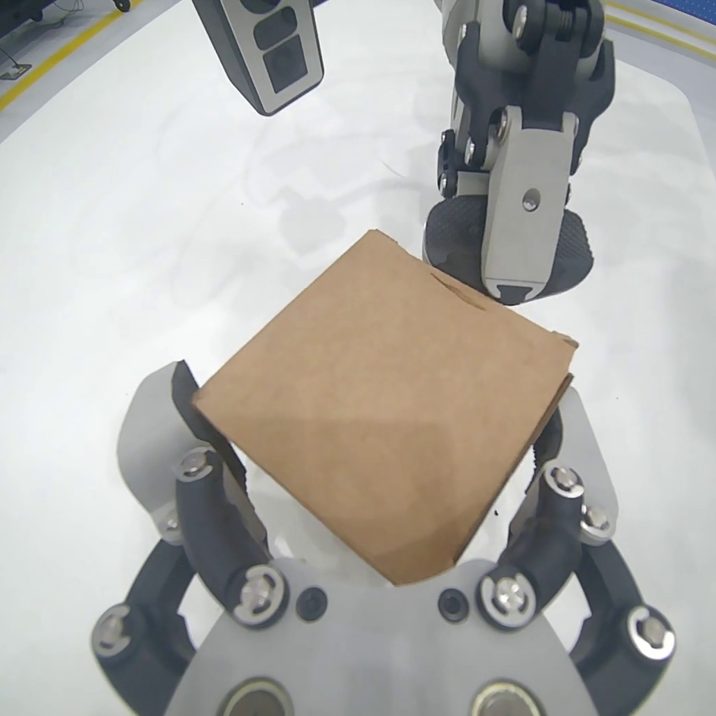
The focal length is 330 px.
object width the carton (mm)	81
